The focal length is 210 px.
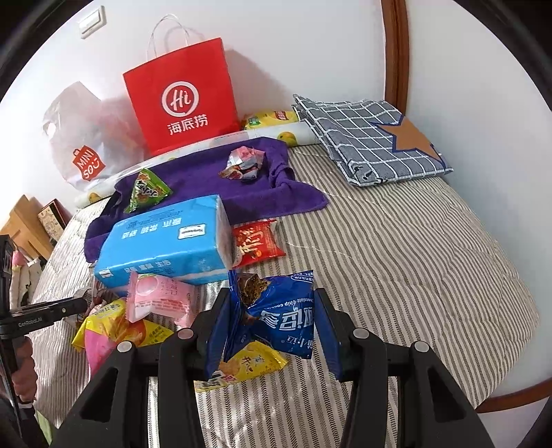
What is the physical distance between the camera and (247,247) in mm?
221

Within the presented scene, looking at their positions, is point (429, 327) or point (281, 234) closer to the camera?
point (429, 327)

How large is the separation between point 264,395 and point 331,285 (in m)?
0.120

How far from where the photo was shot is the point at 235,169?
0.973 ft

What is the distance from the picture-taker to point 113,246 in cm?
19.0

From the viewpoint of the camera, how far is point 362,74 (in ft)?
1.416

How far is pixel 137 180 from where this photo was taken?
0.297 meters

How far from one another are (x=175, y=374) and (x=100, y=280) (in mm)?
204

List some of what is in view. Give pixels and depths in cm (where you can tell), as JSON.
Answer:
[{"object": "red paper bag", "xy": [183, 100], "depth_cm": 35.3}, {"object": "green candy bag", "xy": [147, 189], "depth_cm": 31.1}, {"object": "purple towel", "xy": [214, 179]}, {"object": "yellow chip packet", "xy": [252, 365], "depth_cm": 13.2}, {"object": "crumpled blue chocolate-chip cookie bag", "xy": [279, 310], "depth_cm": 10.4}]

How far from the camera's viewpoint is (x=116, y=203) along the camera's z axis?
33.5 cm

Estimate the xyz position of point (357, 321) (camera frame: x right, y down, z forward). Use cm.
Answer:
(7.6, 7.4, 17.1)

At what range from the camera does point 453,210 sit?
0.823 ft

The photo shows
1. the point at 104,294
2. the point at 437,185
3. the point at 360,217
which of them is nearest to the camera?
the point at 104,294

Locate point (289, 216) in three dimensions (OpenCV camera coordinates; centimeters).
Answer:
(2.3, -2.9, 27.6)

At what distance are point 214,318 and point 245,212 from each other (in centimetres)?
19.3

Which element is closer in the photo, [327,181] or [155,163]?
[327,181]

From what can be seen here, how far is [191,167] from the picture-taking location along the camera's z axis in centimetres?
40.0

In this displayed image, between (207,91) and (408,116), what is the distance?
1.828 feet
